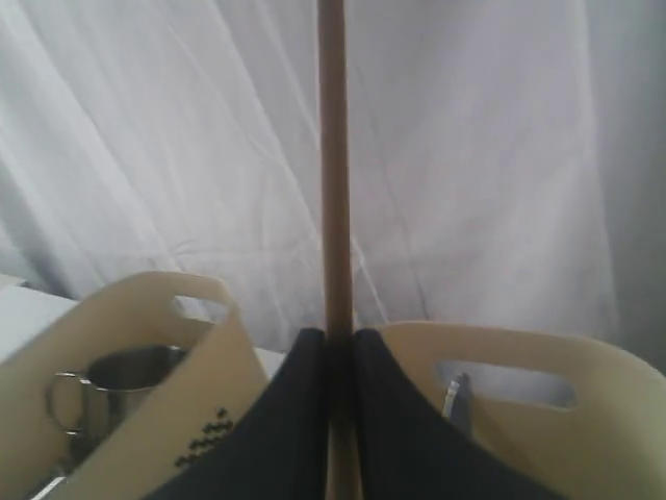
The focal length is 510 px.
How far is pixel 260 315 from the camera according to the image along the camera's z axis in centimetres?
66.1

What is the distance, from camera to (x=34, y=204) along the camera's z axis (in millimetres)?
808

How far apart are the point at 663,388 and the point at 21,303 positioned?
0.803m

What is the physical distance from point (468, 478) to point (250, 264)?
0.558m

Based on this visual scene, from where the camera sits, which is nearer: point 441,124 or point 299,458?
point 299,458

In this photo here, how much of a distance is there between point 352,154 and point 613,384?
25.2 cm

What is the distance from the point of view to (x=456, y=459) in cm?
6.5

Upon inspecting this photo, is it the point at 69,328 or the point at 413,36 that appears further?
the point at 69,328

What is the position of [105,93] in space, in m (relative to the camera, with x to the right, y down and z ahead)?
(-0.247, -0.145, 0.565)

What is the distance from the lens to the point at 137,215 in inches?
26.64

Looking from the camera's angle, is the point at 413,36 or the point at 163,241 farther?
the point at 163,241

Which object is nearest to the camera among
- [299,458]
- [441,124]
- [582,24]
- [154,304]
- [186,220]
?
[299,458]

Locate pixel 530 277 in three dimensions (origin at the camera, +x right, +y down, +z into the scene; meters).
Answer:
(0.147, 0.038, 0.382)

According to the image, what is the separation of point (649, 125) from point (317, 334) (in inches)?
9.89

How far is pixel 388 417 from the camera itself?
7.8 cm

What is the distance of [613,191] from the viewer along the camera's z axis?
1.016ft

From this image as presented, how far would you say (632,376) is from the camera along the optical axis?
9.06 inches

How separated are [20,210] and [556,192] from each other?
0.840 meters

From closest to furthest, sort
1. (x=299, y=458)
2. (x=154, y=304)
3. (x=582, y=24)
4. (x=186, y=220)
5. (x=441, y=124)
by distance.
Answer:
(x=299, y=458) → (x=582, y=24) → (x=441, y=124) → (x=154, y=304) → (x=186, y=220)

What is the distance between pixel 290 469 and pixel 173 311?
16.52 inches

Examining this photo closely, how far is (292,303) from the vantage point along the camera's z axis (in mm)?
607

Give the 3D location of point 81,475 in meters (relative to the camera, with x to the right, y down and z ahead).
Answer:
(-0.143, 0.143, 0.297)

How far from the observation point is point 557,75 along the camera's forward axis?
29.2cm
